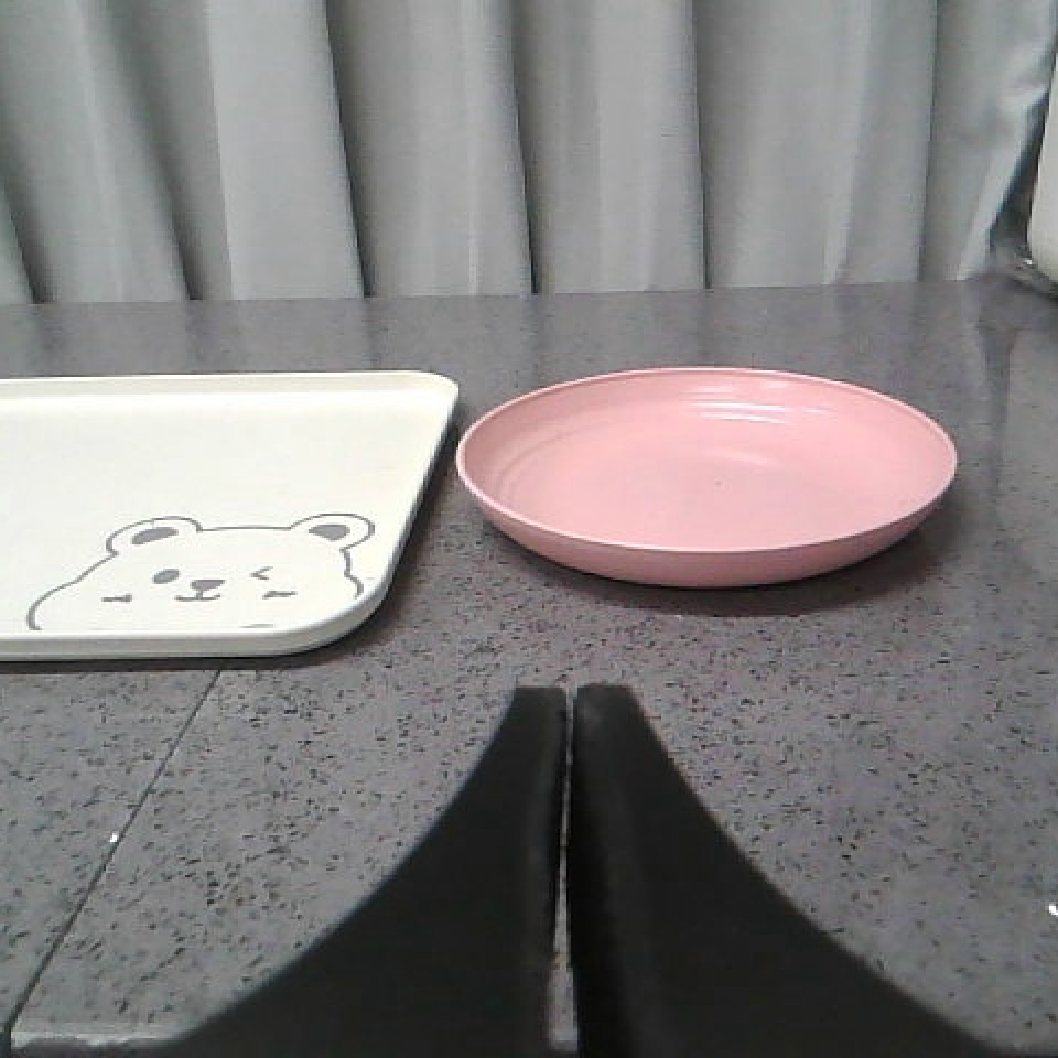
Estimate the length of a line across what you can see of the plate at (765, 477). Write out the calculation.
Physical size: about 18.6 cm
Edges: (461, 477), (951, 477)
Size in pixels = 951 - 461 = 490 px
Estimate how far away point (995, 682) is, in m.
0.33
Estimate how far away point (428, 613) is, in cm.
38.1
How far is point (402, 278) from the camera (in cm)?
83.1
